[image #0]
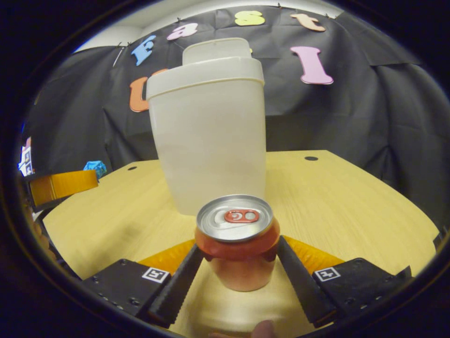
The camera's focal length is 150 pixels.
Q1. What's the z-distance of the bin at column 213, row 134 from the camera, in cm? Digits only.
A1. 21.9

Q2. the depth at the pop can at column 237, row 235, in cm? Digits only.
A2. 9.6

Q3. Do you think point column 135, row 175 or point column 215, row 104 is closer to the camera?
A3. point column 215, row 104

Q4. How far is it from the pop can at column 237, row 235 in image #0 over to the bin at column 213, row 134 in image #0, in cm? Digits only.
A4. 16.8

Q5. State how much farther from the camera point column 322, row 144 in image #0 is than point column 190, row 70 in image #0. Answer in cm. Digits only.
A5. 44.7

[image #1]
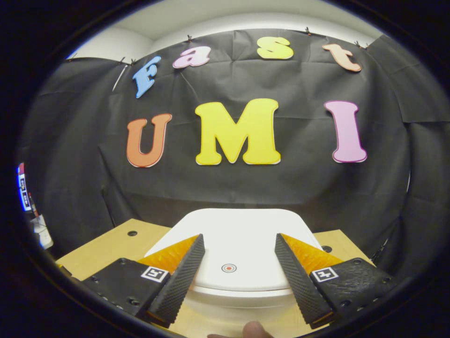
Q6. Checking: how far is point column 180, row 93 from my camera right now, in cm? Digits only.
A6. 65.9

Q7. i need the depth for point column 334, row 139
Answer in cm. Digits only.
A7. 46.5

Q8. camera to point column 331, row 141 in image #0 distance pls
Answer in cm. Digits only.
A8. 60.2

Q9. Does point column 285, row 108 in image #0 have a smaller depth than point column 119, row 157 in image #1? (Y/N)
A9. Y

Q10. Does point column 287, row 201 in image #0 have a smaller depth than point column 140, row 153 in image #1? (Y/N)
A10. Y

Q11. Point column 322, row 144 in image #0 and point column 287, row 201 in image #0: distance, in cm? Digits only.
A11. 54.0

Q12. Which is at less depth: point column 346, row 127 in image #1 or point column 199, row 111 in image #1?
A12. point column 346, row 127 in image #1

